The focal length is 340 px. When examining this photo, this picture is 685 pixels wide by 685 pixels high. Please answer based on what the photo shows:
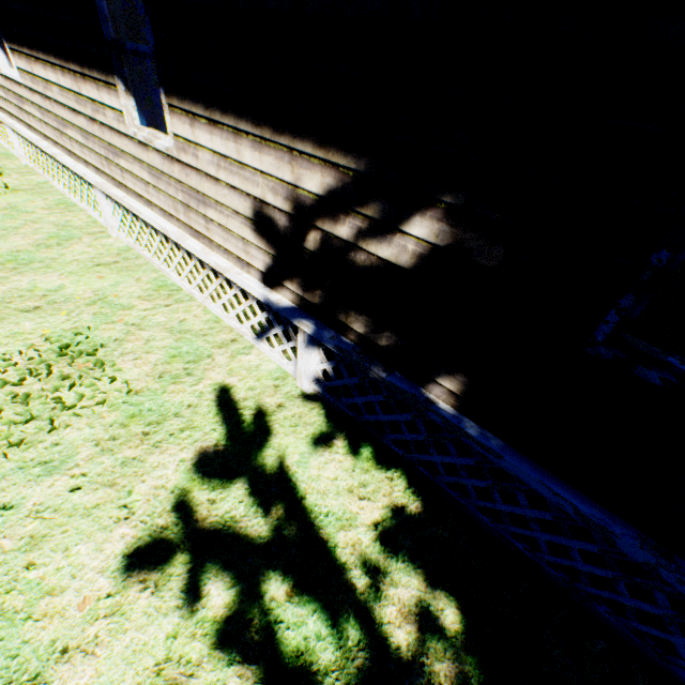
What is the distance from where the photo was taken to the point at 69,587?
2355mm

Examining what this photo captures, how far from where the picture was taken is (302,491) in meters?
3.03

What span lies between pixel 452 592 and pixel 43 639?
2736 millimetres

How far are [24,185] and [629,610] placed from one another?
1151cm

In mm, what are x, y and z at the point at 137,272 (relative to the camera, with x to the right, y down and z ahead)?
(-3214, -1099, 5371)

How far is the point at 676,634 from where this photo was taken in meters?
2.21

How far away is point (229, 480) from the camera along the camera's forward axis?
9.98ft

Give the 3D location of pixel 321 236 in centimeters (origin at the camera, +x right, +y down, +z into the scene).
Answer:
(-16, -83, 266)

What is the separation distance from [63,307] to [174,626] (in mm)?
4175

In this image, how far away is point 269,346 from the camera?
4.25m

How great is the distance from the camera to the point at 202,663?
7.04 feet

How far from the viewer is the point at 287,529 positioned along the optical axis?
9.14 ft

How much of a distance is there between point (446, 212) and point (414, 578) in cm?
263

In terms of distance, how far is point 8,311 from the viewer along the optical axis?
171 inches

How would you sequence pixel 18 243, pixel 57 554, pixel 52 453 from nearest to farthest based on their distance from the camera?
pixel 57 554 < pixel 52 453 < pixel 18 243

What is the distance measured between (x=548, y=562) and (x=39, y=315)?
20.1ft

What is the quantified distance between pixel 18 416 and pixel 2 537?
1.20 m

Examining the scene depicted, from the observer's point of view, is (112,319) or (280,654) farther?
(112,319)

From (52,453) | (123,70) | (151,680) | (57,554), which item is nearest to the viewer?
(151,680)

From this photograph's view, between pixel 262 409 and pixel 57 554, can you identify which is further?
pixel 262 409

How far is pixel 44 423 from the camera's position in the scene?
3258mm

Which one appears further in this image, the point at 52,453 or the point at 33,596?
the point at 52,453

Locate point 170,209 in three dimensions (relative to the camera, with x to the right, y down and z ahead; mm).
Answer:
(-2092, -1623, 4172)
